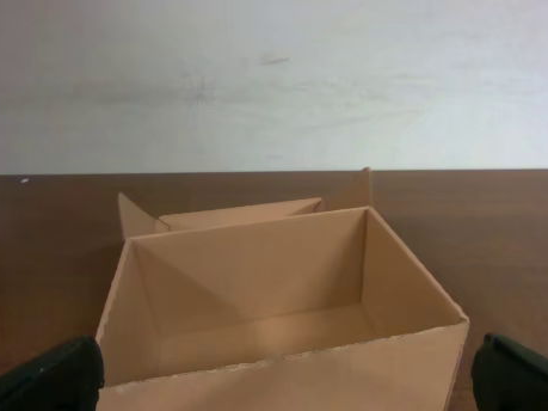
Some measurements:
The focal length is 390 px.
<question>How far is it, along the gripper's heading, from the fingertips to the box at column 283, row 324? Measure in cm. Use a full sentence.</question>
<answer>The approach depth from the fingertips to the box at column 283, row 324 is about 19.2 cm.</answer>
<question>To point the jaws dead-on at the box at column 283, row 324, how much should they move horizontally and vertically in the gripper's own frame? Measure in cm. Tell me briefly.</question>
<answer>Go 0.9 cm to the left and 16.2 cm down.</answer>
